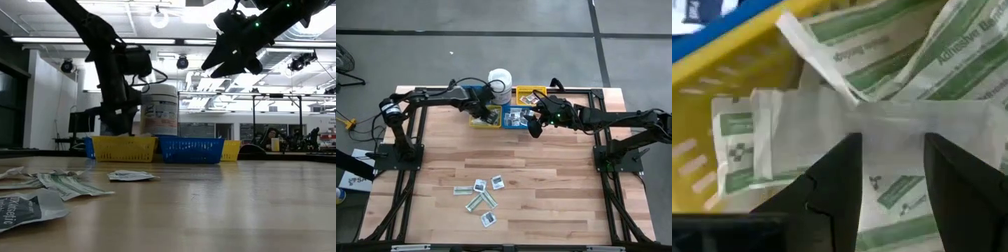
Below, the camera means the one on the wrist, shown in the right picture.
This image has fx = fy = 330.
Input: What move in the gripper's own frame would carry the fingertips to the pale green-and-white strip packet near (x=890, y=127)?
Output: left: 1 mm, up: 10 mm, back: 3 mm
